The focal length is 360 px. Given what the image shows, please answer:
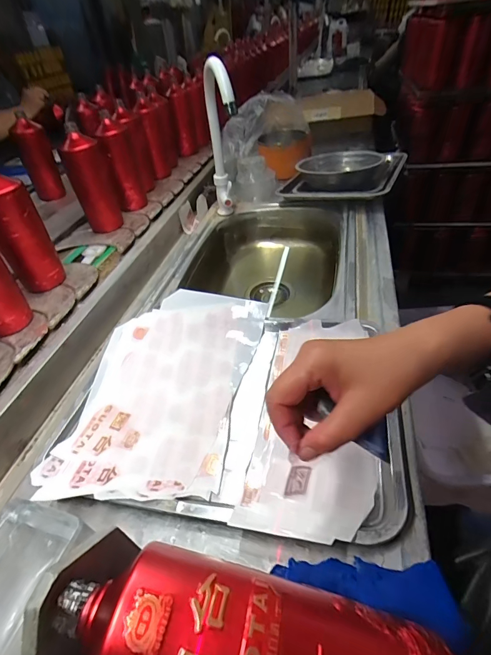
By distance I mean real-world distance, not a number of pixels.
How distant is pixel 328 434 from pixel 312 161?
2.749ft

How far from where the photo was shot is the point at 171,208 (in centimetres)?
87.6

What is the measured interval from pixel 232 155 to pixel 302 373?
34.67 inches

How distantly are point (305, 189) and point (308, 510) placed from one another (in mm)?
738

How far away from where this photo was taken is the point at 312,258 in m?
0.84

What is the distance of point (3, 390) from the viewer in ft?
1.59

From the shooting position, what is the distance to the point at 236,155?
1.01 m

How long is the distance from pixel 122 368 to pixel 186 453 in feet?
0.58

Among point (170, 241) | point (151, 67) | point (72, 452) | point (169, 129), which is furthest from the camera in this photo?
point (151, 67)

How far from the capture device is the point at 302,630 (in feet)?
0.63

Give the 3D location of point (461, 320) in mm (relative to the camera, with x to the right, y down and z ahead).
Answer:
(176, -6, 291)

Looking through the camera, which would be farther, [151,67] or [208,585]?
[151,67]

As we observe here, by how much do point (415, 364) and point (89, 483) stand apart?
0.33 m

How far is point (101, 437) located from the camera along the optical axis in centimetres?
42.7

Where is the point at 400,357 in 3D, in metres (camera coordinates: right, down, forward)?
(0.113, 0.022, 0.260)

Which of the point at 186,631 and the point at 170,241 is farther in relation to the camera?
the point at 170,241

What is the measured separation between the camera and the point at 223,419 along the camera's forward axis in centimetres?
42.3

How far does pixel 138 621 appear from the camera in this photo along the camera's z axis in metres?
0.17

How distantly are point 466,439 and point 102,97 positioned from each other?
1593mm

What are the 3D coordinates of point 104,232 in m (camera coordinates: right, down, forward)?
(-0.331, -0.223, 0.837)

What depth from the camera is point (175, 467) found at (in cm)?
38.5

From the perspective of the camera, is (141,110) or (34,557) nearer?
(34,557)

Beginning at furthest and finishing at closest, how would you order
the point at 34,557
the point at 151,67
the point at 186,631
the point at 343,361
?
the point at 151,67 → the point at 34,557 → the point at 343,361 → the point at 186,631
